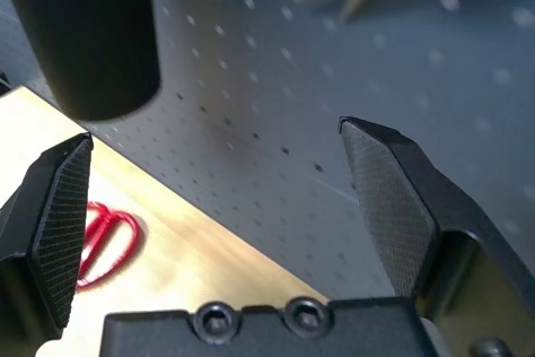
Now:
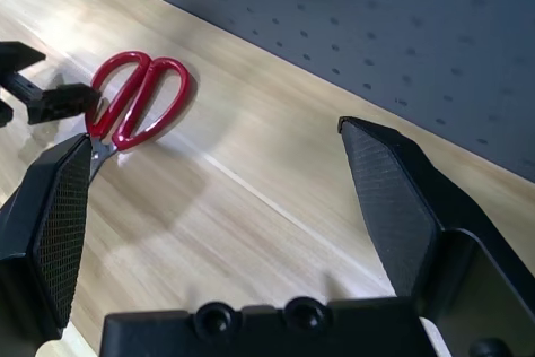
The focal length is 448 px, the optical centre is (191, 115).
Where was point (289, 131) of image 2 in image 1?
[218, 289]
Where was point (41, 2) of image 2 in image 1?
[16, 143]
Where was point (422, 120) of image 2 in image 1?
[325, 290]
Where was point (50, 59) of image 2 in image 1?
hidden
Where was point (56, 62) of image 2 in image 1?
hidden
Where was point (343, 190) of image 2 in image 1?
hidden
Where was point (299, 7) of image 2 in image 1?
[232, 188]
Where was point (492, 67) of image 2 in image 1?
[365, 258]
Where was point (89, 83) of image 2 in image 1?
hidden
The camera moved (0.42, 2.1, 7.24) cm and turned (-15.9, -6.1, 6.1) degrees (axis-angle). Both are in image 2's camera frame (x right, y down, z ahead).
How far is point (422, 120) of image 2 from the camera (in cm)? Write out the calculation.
In image 1: (325, 290)
Lens distortion: small
With the camera's turn undone = (325, 290) rotated by (15.9, 6.1, -6.1) degrees = (380, 145)
Shift in x = 380 - 422 = -42 px
Pixels from centre = 380 - 191 = 189 px
Depth = (focal length * move right - pixels from centre * move ahead) / shift = (448 * 0.42 - 189 * 7.24) / (-42) = (188.16 - 1368.36) / (-42) = -1180.2 / (-42) = 28.1 cm
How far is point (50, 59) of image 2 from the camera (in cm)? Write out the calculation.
In image 1: hidden, so can't triangulate
Estimated depth: about 40.2 cm
